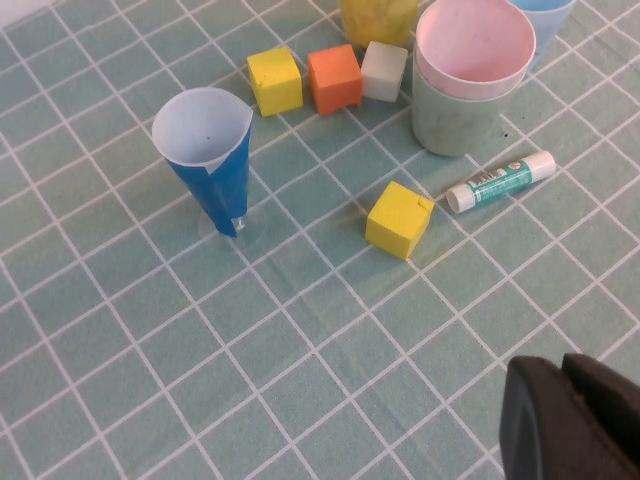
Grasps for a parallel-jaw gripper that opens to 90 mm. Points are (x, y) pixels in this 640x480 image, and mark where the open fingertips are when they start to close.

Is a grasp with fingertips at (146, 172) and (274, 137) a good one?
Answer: Yes

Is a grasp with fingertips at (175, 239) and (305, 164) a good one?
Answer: No

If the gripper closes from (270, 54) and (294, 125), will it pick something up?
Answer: Yes

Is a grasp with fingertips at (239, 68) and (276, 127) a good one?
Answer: Yes

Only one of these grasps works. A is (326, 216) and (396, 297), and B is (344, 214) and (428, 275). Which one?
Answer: B

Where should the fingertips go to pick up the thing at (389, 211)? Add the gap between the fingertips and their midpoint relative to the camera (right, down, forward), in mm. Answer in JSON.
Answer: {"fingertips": [[362, 210], [432, 246]], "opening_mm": 58, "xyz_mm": [55, -14, 446]}

